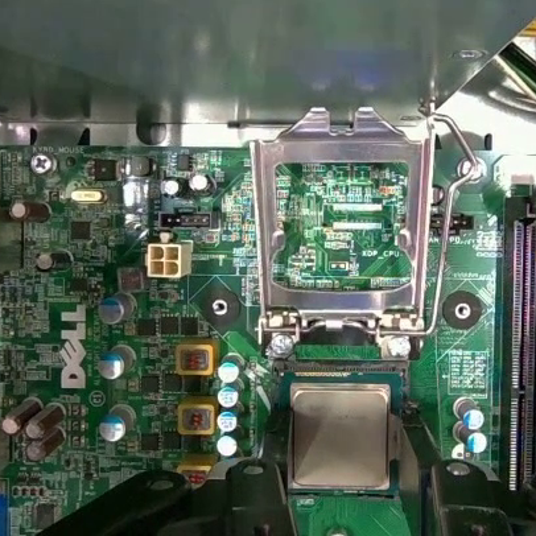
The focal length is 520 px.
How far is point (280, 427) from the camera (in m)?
0.145
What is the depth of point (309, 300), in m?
0.158
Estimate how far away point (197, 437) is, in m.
0.161
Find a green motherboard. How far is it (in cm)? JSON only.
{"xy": [93, 299], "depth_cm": 16.3}
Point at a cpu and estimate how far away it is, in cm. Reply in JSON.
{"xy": [339, 433], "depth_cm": 15.6}
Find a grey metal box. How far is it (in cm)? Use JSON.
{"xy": [222, 9], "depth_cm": 7.5}
